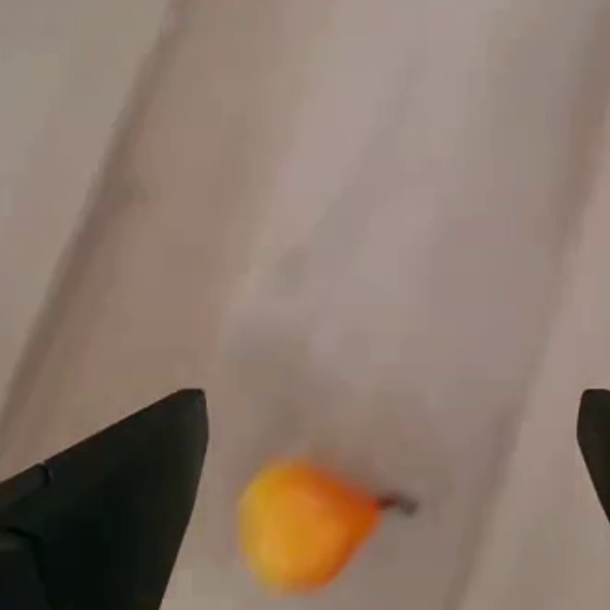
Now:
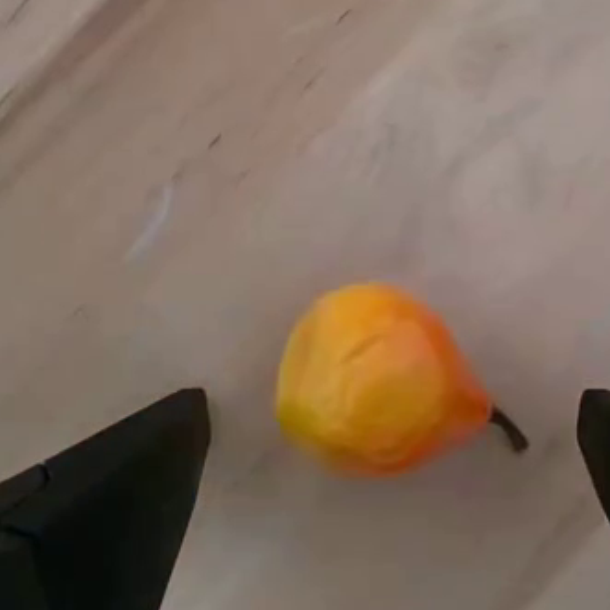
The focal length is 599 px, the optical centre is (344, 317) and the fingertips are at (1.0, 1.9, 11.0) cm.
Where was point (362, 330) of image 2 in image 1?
[280, 505]
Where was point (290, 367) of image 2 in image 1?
[248, 545]
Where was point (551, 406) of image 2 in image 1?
[422, 473]
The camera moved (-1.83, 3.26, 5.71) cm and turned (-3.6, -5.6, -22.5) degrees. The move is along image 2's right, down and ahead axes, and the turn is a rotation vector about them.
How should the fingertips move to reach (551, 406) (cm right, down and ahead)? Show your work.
Match in image 1: (422, 473)
Lens distortion: small
Without the rotation = (422, 473) rotated by (3.6, 5.6, 22.5) degrees = (421, 465)
Parallax in x = 421 - 551 = -130 px
Pixels from centre = 421 - 344 = 77 px
Depth = (focal length * move right - pixels from centre * move ahead) / parallax = (599 * (-1.83) - 77 * 5.71) / (-130) = (-1096.17 - 439.67) / (-130) = -1535.84 / (-130) = 11.8 cm
Right of the camera = (x - centre x) * depth / focal length = (551 - 344) * 11.8 / 599 = 4.1 cm
Down from the camera = (y - centre y) * depth / focal length = (406 - 317) * 11.8 / 599 = 1.8 cm
Offset = (right, down, depth) - fingertips = (4.1, 1.8, 11.8) - (1.0, 1.9, 11.0) = (3.1, -0.1, 0.8) cm
If I closed now, would that point be between the fingertips? maybe
